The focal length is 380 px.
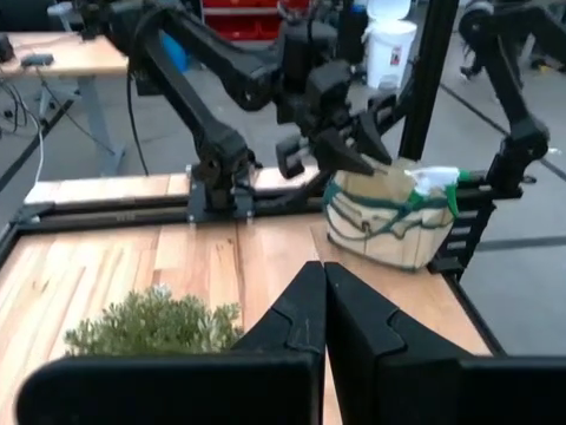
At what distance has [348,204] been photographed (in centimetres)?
58.7

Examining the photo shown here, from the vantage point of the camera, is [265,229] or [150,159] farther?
[150,159]

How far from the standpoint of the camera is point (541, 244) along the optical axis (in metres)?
1.992

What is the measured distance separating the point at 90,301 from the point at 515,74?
85.1 cm

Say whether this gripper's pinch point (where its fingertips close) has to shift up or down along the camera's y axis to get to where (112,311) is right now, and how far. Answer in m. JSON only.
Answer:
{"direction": "down", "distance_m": 0.063}

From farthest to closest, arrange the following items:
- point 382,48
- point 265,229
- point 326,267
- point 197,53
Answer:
point 382,48 > point 265,229 > point 197,53 > point 326,267

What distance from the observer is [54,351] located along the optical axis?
0.509 m

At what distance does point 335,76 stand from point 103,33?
0.412m

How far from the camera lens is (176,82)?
2.110 feet

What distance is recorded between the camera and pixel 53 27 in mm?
2925

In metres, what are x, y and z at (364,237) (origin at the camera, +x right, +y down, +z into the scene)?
(0.128, 0.040, 0.596)

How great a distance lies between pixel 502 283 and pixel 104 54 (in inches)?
88.77

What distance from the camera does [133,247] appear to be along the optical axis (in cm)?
68.0

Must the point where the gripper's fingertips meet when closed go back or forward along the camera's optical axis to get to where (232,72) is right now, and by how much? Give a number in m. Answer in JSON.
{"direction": "forward", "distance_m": 0.451}

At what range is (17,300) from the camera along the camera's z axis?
0.578 metres

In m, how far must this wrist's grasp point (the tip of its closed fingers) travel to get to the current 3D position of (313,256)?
0.562

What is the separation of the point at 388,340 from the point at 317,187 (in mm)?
678

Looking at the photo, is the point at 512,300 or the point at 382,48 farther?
the point at 382,48

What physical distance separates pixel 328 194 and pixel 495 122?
339.6cm

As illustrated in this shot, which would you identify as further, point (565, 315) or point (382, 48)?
point (382, 48)

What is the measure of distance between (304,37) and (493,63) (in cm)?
44.3

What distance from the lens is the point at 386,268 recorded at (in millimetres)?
644

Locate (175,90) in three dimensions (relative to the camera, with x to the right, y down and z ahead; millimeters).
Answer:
(-180, -204, 641)

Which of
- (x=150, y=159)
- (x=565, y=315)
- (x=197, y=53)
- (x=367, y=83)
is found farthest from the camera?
(x=367, y=83)

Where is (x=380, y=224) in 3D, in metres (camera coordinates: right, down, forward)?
(0.146, 0.019, 0.572)

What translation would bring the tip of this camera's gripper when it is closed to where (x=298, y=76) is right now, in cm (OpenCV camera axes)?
(1.0, -20.4, 40.8)

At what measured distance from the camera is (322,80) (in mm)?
464
